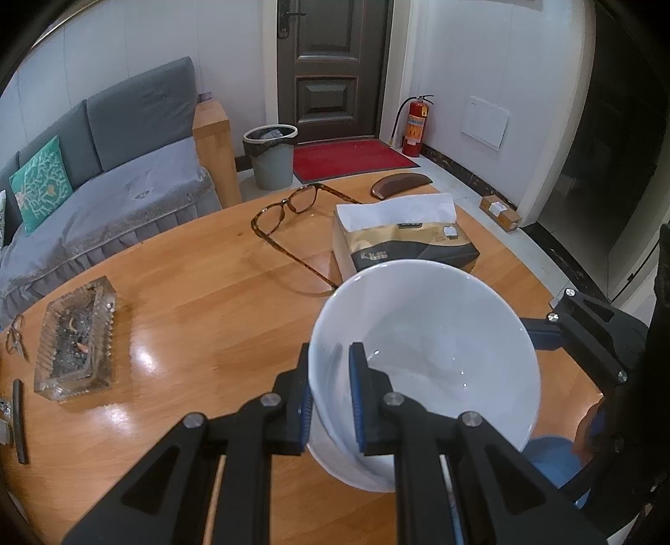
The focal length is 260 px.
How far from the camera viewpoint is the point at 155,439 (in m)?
0.170

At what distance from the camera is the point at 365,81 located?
4.858 ft

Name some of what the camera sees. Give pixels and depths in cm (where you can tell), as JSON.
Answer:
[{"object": "glass ashtray", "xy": [75, 339]}, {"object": "tissue pack", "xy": [402, 243], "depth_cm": 25.9}, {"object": "round wooden table", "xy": [189, 318], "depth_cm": 26.2}]

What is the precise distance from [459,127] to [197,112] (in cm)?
154.3

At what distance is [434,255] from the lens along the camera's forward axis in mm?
258

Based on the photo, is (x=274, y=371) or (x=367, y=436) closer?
(x=367, y=436)

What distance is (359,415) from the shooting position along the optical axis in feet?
0.242

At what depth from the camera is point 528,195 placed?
1091 millimetres

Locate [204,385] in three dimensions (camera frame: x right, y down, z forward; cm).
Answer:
(-12.9, 10.0, 21.6)

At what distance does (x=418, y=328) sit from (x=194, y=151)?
1083 millimetres

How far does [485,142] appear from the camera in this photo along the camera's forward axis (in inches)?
47.56

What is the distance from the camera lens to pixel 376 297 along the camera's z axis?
0.447 ft

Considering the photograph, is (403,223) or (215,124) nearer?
(403,223)

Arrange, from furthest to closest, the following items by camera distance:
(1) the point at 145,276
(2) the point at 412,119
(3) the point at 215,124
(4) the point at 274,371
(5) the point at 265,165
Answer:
1. (2) the point at 412,119
2. (5) the point at 265,165
3. (3) the point at 215,124
4. (1) the point at 145,276
5. (4) the point at 274,371

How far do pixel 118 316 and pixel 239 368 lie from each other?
0.201 m

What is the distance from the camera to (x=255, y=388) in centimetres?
22.0

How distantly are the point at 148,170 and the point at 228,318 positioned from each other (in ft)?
3.225

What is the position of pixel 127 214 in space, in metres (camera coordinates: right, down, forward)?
(-0.669, -0.225, 0.608)
